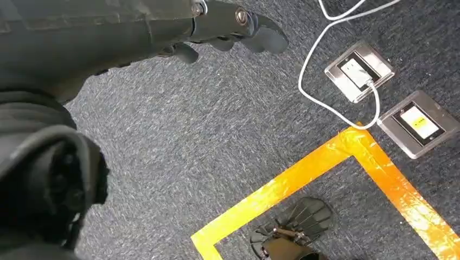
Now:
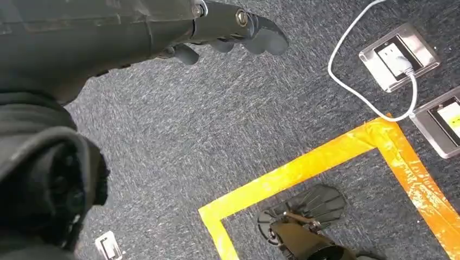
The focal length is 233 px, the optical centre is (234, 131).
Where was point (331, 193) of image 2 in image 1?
[317, 205]
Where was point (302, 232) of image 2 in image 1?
[288, 245]
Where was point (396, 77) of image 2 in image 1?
[359, 88]
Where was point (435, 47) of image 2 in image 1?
[388, 59]
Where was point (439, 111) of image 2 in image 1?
[402, 116]
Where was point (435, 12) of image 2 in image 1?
[383, 29]
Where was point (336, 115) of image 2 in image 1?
[312, 129]
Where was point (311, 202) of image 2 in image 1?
[298, 215]
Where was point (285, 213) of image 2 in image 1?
[274, 230]
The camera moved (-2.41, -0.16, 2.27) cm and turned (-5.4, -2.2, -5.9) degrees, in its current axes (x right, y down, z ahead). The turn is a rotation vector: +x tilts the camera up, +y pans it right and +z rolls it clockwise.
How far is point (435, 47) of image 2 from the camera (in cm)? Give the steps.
Same point in image 1: (388, 59)
Lens distortion: small
Without the rotation = (388, 59) rotated by (5.4, 2.2, 5.9) degrees = (415, 50)
Parallax in x = 415 - 435 = -20 px
Pixels from centre = 415 - 234 = 181 px
Depth = (focal length * move right - pixels from centre * move ahead) / parallax = (233 * (-2.41) - 181 * 2.27) / (-20) = (-561.53 - 410.87) / (-20) = -972.4 / (-20) = 48.6 cm
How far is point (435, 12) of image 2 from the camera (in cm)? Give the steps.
Same point in image 1: (383, 29)
Lens distortion: small
Without the rotation = (383, 29) rotated by (5.4, 2.2, 5.9) degrees = (415, 16)
Parallax in x = 415 - 435 = -20 px
Pixels from centre = 415 - 234 = 181 px
Depth = (focal length * move right - pixels from centre * move ahead) / parallax = (233 * (-2.41) - 181 * 2.27) / (-20) = (-561.53 - 410.87) / (-20) = -972.4 / (-20) = 48.6 cm
